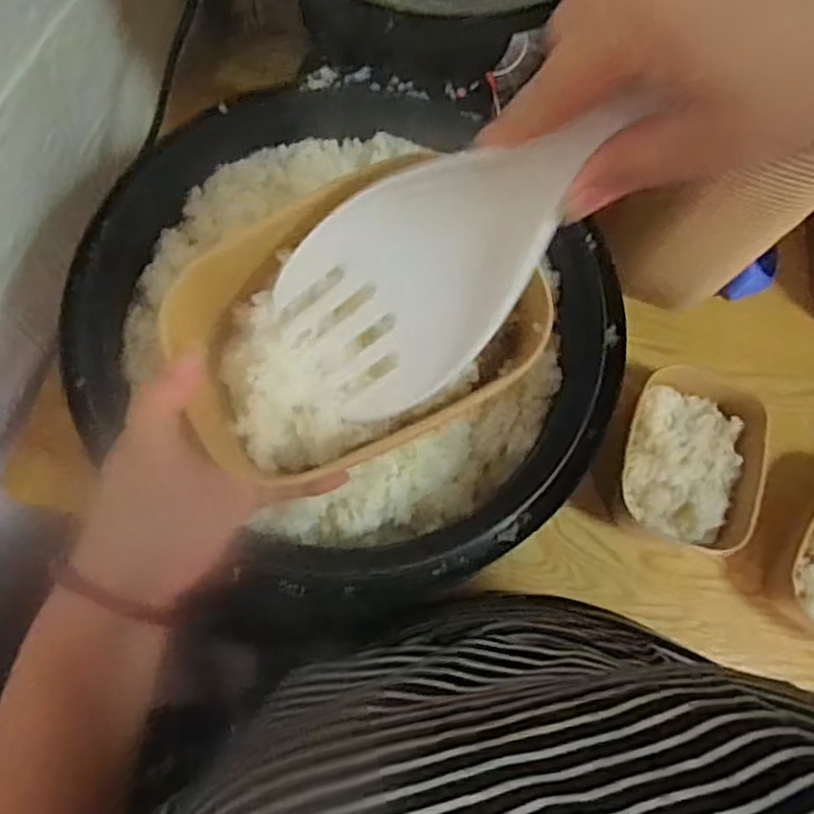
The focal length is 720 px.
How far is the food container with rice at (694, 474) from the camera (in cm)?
69.8
